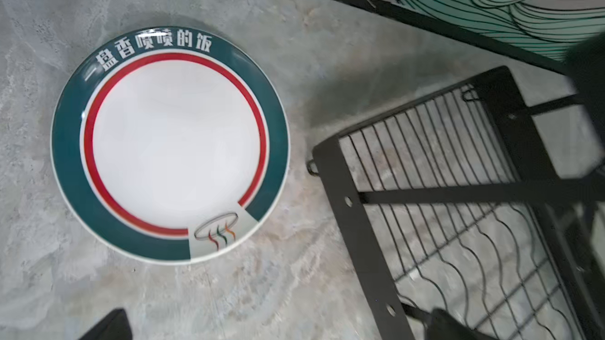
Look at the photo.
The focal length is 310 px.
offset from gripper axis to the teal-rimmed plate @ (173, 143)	3.9 inches to the left; 1.7 inches down.
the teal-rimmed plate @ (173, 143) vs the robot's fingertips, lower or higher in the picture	Higher.
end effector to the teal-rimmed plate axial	7.7 inches.
